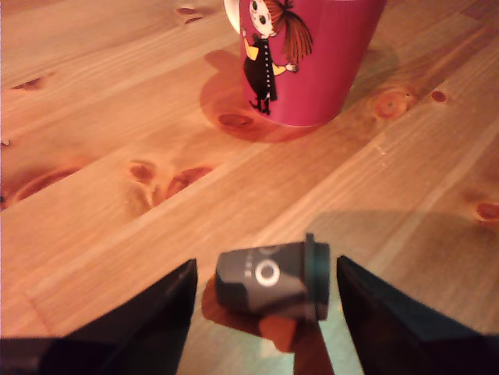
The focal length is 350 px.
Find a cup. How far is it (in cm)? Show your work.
Pixel: (281, 280)
Edge pixels: (216, 273), (329, 278)
Apparent size = √((329 − 216)² + (278 − 273)²) = 113 px
Physical size ≈ 4.2 cm
Depth = focal length × physical size ÷ apparent size = 350 × 4.2 ÷ 113 = 13.0 cm
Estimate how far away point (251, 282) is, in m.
0.127
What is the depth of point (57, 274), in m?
0.153
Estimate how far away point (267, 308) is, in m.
0.128
